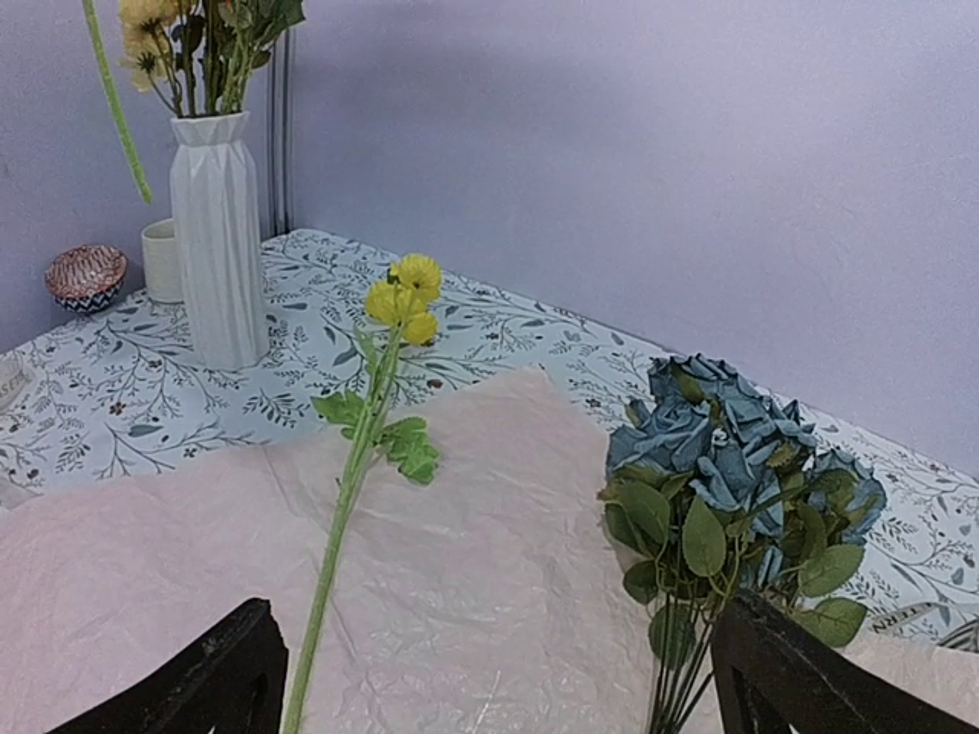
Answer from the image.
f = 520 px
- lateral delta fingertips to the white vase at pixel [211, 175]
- 22.8 centimeters to the left
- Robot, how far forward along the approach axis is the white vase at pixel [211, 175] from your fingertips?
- 33.2 centimeters
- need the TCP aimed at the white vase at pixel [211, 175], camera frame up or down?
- Up
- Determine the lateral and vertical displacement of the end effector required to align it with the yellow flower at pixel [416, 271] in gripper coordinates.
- 7.0 centimeters to the left, 3.7 centimeters down
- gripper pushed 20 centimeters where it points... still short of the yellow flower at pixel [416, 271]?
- Yes
